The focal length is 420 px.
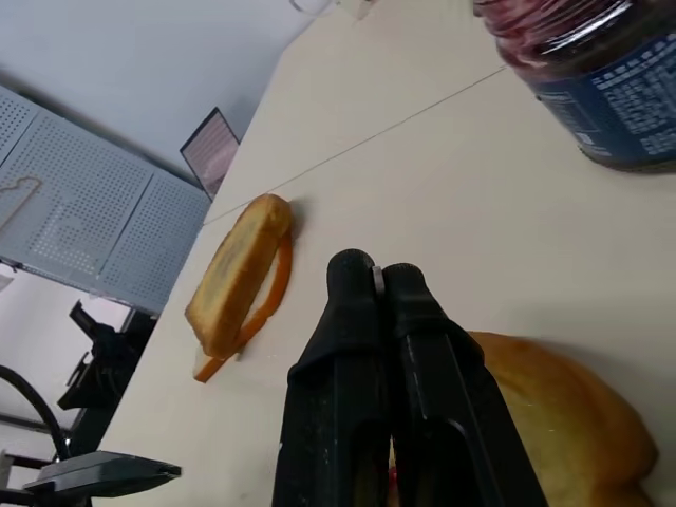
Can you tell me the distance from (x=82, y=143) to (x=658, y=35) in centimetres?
156.5

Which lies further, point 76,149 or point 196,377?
point 76,149

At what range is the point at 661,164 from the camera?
0.421ft

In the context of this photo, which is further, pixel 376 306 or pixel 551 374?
pixel 551 374

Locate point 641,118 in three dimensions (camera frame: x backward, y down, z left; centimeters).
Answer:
(-11.6, -3.8, -8.7)

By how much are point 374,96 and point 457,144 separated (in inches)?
5.90

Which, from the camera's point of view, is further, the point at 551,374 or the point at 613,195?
the point at 613,195

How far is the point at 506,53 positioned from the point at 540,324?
89 mm

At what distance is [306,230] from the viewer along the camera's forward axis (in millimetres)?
341

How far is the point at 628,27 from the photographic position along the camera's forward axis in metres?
0.098

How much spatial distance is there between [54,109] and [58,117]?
0.088 meters

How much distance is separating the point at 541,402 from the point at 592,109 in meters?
0.085

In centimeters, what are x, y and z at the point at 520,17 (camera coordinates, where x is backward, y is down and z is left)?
(-10.9, -6.2, -5.0)

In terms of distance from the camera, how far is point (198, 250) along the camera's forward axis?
633 mm

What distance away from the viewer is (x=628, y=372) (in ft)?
0.375

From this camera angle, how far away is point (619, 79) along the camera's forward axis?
0.108 meters

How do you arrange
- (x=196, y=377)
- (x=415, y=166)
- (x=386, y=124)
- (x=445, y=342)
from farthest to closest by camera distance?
(x=196, y=377), (x=386, y=124), (x=415, y=166), (x=445, y=342)

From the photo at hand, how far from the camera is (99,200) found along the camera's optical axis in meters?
1.359

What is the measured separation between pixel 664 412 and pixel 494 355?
4.2cm

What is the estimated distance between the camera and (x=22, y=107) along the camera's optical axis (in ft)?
4.140

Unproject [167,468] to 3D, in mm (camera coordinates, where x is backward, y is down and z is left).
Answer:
(-163, 86, 66)

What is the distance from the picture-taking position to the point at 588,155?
0.486 ft

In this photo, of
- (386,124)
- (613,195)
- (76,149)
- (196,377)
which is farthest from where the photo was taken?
(76,149)
